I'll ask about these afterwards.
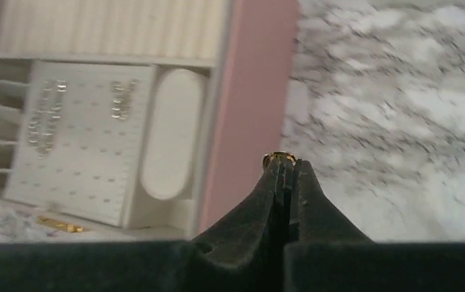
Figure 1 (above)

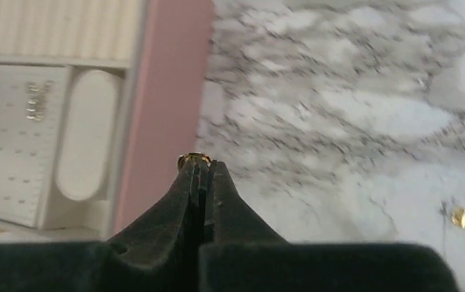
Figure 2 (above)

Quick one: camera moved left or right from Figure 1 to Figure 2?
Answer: right
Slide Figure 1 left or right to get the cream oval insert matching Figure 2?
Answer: left
